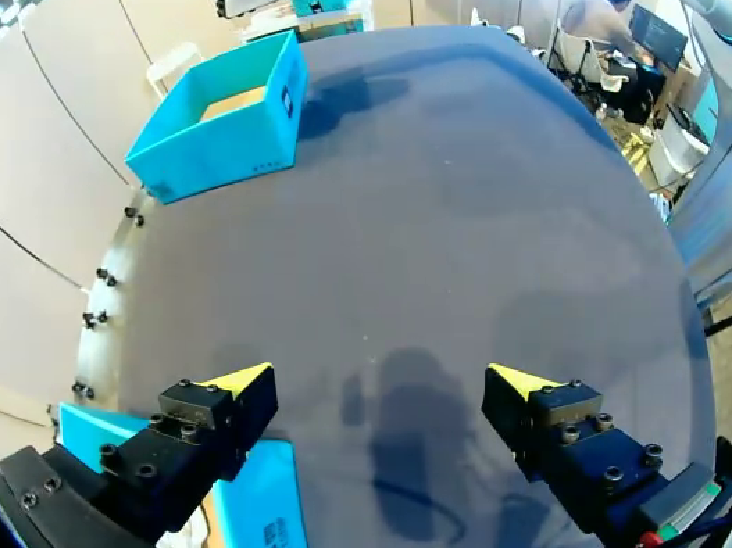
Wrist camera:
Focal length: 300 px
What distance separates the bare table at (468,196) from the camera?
About 38.7 cm.
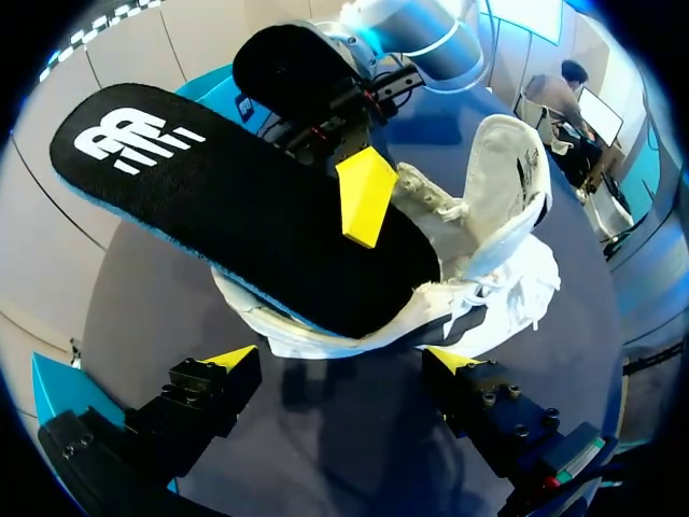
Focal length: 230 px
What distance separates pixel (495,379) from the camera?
About 6.8 cm.
